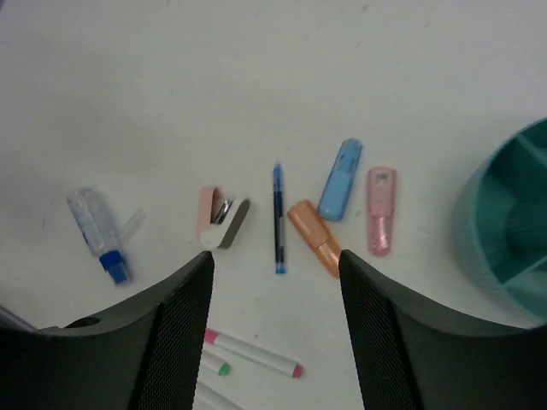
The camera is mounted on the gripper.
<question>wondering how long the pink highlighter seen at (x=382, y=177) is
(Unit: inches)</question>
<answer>~3.4 in.</answer>
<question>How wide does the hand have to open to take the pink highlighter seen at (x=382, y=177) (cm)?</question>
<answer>~2.4 cm.</answer>
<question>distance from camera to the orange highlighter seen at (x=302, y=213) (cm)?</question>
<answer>~33.7 cm.</answer>
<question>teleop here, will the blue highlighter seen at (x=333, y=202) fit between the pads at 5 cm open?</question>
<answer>Yes.</answer>
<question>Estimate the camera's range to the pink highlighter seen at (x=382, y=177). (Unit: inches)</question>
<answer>~12.7 in.</answer>
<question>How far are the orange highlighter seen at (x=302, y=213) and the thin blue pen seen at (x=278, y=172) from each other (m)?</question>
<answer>~0.057 m.</answer>
